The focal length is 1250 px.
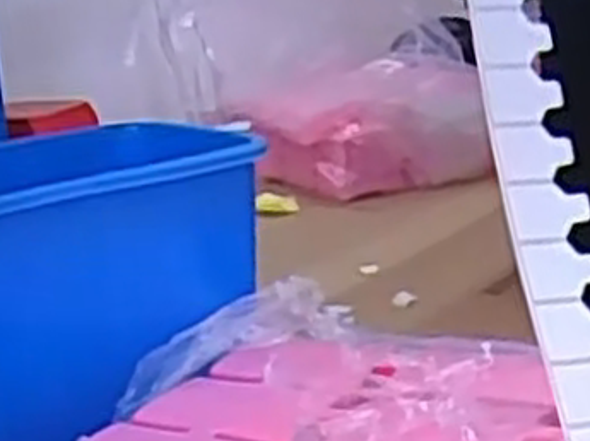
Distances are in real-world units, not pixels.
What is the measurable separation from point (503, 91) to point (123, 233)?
0.355 metres

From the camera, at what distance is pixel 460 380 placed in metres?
0.640

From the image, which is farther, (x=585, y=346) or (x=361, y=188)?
(x=361, y=188)

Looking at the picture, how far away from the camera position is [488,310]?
1164 millimetres

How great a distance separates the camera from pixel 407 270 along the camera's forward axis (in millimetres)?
1253

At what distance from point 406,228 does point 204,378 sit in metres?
0.768

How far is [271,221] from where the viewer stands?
4.897ft

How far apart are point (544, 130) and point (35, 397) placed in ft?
1.450

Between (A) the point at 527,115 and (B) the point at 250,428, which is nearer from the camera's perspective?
(A) the point at 527,115

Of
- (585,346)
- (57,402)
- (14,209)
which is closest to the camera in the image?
(585,346)

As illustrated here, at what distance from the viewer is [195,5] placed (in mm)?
1716

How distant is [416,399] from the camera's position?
62.6 centimetres

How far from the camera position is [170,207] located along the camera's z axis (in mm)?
736

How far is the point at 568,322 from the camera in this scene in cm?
40.6

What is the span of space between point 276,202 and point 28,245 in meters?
0.865

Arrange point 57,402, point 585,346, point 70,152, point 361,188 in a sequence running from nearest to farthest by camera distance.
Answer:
point 585,346
point 57,402
point 70,152
point 361,188

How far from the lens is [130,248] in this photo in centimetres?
73.9

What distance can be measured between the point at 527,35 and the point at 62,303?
0.398 meters

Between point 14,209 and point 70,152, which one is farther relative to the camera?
point 70,152

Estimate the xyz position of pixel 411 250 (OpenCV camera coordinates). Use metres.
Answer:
(0.120, 0.032, 1.328)

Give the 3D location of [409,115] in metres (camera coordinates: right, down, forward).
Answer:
(0.141, -0.131, 1.589)

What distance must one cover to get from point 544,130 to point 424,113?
46.57 inches

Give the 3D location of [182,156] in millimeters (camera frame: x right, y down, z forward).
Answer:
(-67, -38, 738)
